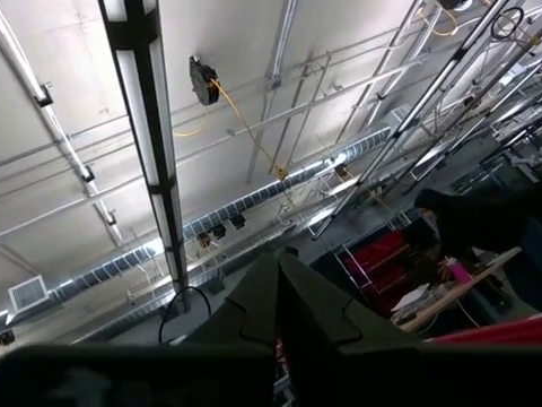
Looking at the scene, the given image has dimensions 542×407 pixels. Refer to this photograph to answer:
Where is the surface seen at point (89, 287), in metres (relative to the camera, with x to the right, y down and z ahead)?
(-1.900, 0.881, 3.648)

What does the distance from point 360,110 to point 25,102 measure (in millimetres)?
3414

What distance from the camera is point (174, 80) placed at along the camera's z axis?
254.3 centimetres

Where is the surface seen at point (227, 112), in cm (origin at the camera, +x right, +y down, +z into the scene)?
(-38.3, -78.4, 313.4)

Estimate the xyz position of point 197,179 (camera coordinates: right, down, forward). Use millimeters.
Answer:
(-752, -244, 3629)

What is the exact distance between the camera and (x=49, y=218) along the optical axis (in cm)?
294.5

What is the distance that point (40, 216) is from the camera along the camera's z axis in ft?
9.37

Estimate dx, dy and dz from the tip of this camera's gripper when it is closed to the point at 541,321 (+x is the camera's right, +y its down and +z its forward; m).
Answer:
(0.262, 0.096, 0.268)

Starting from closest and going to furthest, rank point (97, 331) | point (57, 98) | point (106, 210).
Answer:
point (57, 98), point (106, 210), point (97, 331)

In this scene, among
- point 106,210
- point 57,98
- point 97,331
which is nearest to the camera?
point 57,98

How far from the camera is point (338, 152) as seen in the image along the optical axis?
14.943ft

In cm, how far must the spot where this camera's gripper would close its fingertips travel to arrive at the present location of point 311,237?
517.3

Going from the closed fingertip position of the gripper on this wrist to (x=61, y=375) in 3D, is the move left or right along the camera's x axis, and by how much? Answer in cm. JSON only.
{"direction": "left", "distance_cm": 2.1}

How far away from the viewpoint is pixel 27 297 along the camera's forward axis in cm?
335.1

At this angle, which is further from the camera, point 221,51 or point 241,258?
point 241,258

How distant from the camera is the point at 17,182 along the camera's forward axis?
250.7 centimetres

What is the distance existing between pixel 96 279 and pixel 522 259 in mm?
3736

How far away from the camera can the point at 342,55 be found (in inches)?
131.98

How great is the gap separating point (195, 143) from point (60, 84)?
1287 mm

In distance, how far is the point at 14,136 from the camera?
85.91 inches

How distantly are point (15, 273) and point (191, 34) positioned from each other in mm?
2868

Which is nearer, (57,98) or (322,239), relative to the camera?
(57,98)

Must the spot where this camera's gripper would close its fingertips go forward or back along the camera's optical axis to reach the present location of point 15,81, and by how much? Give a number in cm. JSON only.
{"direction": "forward", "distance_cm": 180.4}

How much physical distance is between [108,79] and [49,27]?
486 mm

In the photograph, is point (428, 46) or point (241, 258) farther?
point (241, 258)

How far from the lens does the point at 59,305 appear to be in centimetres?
356.4

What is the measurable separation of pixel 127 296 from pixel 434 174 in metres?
4.70
